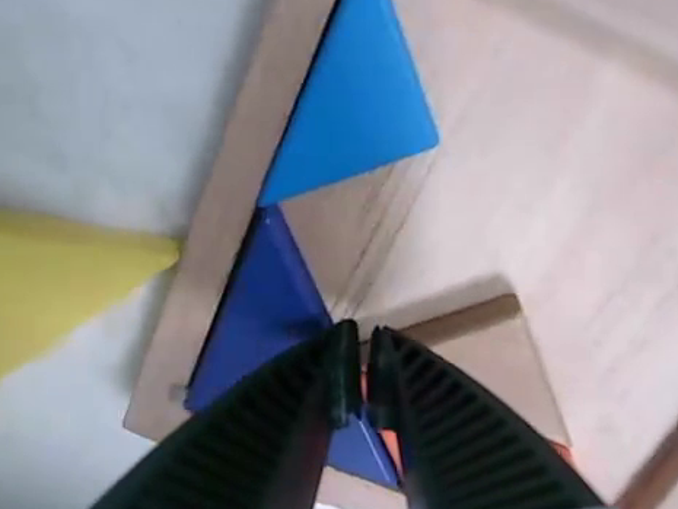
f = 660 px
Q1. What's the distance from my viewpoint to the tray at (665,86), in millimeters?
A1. Approximately 110mm.

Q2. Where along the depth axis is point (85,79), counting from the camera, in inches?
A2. It's roughly 4.8in from the lens.

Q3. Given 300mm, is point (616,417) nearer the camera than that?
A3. yes

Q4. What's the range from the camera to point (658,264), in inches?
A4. Somewhere near 5.0in.

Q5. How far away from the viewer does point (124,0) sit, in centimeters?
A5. 11.7cm.

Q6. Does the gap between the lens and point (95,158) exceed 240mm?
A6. no

